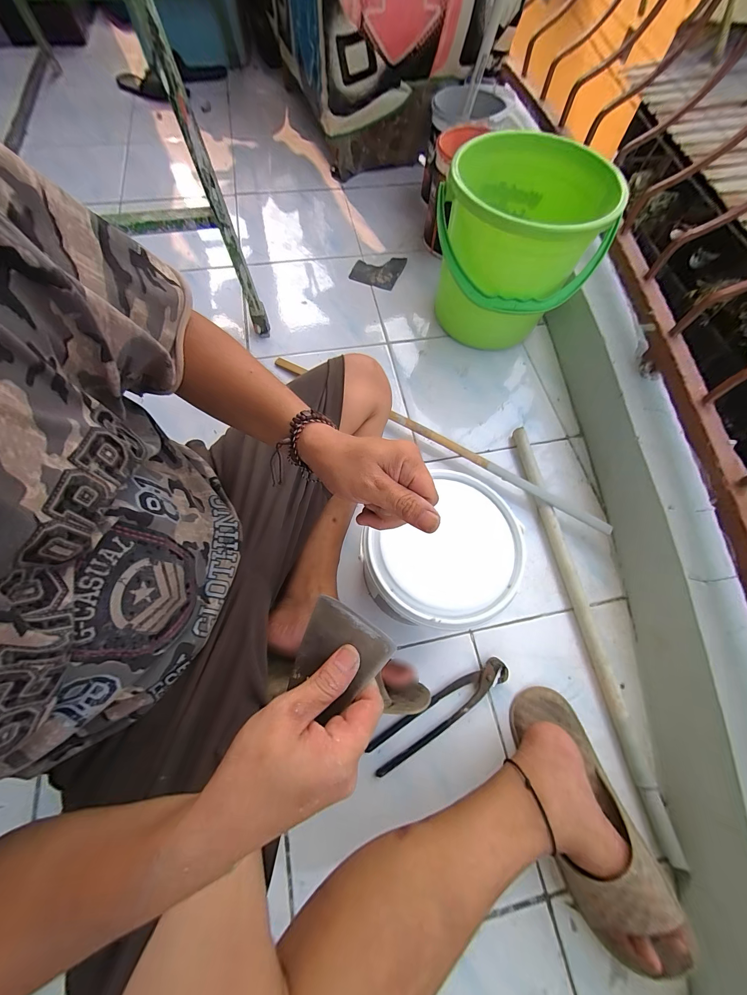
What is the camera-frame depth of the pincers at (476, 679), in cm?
43.7
